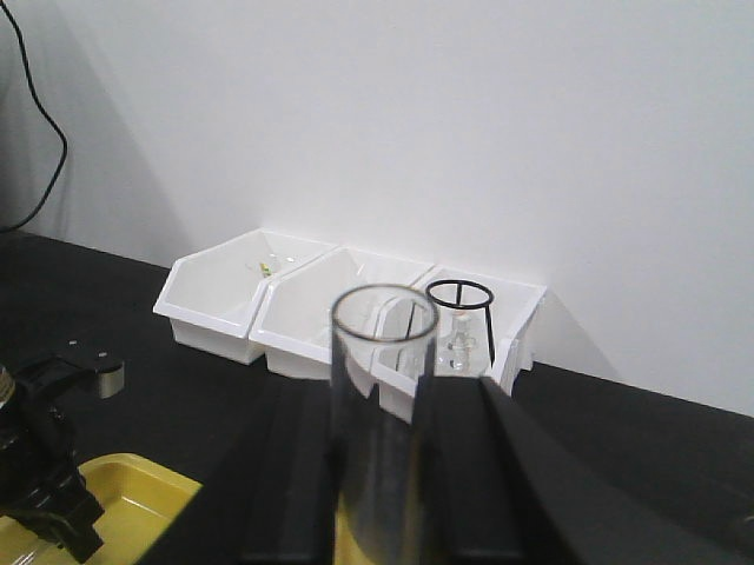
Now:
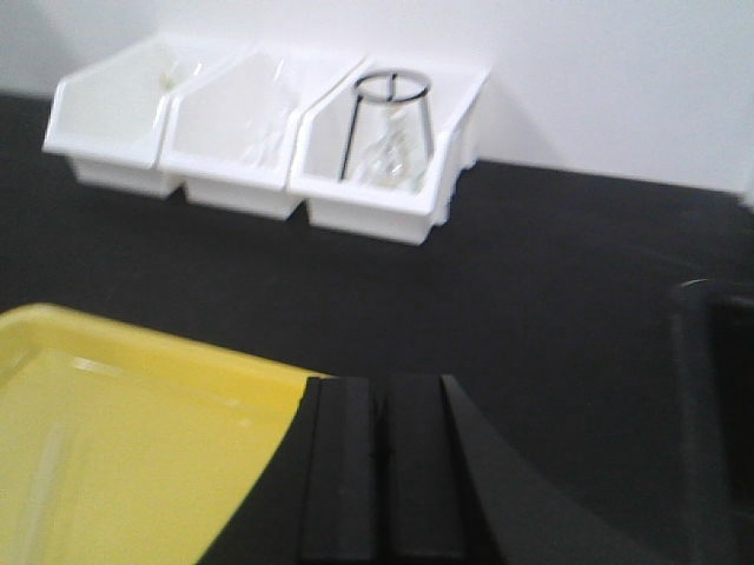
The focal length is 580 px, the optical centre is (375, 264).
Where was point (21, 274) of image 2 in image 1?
[112, 424]
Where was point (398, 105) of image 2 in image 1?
[463, 310]
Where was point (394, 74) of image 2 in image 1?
[461, 284]
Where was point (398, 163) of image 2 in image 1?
[461, 359]
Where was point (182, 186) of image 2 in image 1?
[263, 356]
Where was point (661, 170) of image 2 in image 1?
[714, 396]
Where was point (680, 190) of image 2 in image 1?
[734, 418]
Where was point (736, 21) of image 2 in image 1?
out of view
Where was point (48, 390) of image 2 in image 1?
[120, 539]
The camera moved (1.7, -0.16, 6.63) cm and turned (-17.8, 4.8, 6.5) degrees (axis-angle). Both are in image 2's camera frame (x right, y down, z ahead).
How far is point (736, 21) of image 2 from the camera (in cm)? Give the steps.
Same point in image 1: out of view, so can't triangulate
Depth ≈ 58.1 cm
